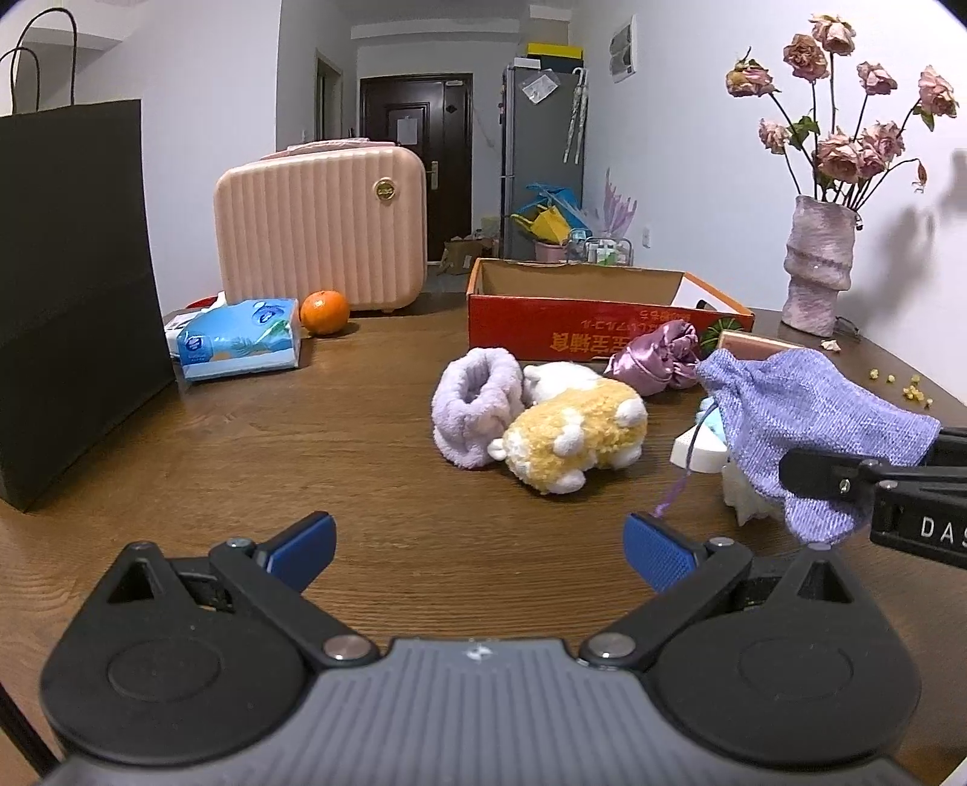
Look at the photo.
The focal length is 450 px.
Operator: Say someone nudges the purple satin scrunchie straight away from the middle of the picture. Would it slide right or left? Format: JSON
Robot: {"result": "right"}
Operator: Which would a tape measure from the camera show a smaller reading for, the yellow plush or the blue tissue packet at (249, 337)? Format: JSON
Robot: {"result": "the yellow plush"}
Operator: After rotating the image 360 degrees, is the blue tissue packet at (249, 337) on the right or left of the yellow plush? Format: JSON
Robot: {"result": "left"}
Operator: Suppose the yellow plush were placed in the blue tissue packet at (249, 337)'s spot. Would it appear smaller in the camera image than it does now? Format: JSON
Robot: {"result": "yes"}
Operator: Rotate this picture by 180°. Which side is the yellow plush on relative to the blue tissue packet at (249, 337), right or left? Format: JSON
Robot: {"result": "left"}
